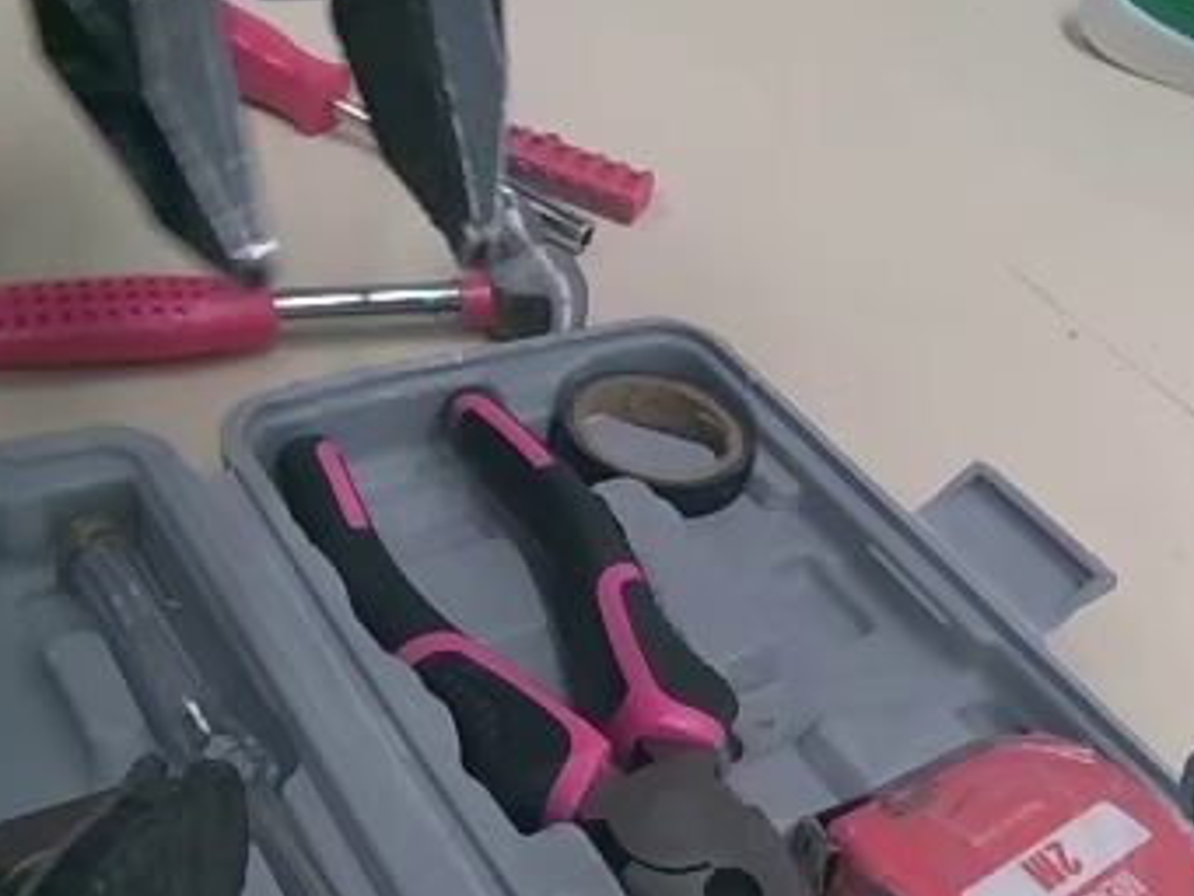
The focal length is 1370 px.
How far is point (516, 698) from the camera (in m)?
0.23
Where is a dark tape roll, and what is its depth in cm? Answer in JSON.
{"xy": [604, 414], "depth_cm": 30.7}
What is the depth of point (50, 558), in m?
0.25
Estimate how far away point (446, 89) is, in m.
0.15
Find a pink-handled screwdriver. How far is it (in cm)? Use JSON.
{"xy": [292, 82], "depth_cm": 39.1}
